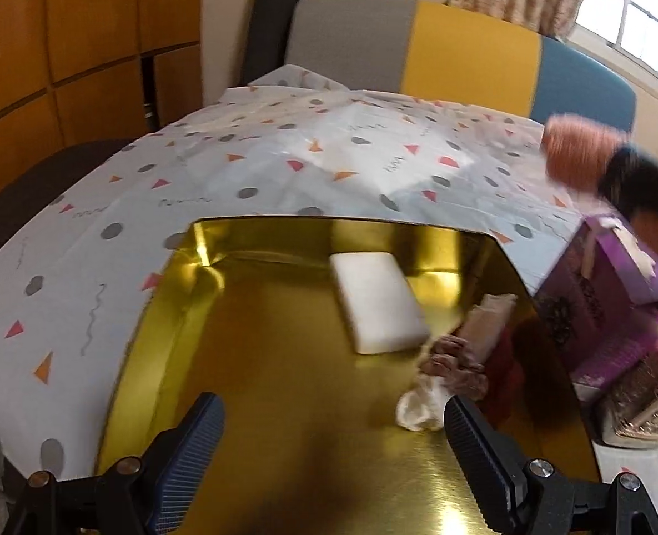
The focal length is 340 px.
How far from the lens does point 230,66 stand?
1.241 metres

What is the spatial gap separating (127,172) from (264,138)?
236mm

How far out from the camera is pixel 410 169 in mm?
497

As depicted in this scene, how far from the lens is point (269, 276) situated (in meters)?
0.304

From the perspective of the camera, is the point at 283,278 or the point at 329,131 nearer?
the point at 283,278

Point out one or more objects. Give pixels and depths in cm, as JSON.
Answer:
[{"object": "white rectangular sponge", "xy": [380, 304], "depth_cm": 25.3}, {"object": "shiny gold tray", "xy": [280, 360], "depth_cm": 23.8}]

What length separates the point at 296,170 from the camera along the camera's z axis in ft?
1.525

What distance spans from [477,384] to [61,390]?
30.5 centimetres

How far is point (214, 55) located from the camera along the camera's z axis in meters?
1.221

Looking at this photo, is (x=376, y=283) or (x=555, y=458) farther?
(x=376, y=283)

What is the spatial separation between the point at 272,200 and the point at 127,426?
0.994 ft

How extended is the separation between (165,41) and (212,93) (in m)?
0.386

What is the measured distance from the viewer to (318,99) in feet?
2.483

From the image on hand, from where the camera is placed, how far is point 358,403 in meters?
0.216

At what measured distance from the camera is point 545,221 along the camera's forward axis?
0.448 meters

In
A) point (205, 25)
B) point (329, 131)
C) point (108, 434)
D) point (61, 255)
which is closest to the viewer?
point (108, 434)

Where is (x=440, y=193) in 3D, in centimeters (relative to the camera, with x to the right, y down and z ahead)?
(15.7, -10.7, 46.1)

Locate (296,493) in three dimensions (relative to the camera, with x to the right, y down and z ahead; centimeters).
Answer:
(-1.9, 13.1, 16.6)
